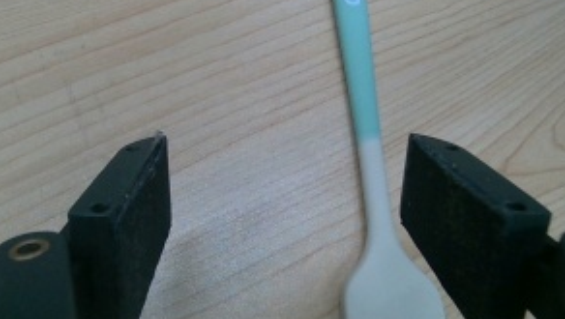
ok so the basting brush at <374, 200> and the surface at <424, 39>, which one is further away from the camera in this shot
Looks like the surface at <424, 39>.
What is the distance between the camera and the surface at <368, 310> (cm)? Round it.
The surface at <368, 310> sits about 13 cm away.
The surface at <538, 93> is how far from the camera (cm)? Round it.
I'd estimate 18 cm.
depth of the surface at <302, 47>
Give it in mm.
I'd estimate 177 mm.
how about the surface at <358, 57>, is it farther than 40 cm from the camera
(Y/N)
N
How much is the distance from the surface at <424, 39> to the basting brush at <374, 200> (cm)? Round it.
Around 8 cm.
